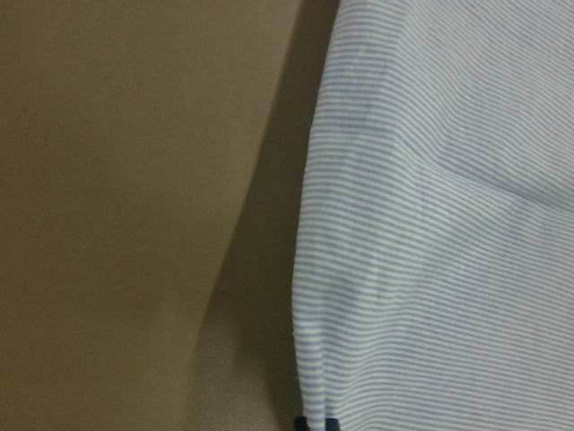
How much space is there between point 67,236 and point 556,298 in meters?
0.210

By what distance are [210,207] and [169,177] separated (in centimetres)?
1.9

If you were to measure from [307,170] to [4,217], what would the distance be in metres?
0.106

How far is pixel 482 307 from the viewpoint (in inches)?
7.15

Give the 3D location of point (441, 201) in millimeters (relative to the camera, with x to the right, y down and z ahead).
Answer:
(64, -7, 172)

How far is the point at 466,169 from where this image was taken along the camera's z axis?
180 millimetres

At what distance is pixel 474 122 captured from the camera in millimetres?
183

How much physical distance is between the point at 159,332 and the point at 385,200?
0.099 metres

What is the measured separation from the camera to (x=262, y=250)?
0.557ft

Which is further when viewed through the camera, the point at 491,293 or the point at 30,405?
the point at 491,293

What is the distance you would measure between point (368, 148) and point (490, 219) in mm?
70

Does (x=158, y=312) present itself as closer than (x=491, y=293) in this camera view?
Yes

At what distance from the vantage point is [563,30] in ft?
0.661

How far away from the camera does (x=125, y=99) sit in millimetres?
152

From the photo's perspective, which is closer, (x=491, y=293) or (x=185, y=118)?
(x=185, y=118)

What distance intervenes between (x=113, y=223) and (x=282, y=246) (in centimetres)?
6.5

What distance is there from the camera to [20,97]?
0.463 feet

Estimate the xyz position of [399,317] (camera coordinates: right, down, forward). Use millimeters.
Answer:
(45, 40, 166)

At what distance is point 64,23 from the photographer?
14.4 centimetres

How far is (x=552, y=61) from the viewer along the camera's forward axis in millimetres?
200

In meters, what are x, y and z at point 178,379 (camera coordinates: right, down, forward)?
(-0.042, 0.063, 0.162)
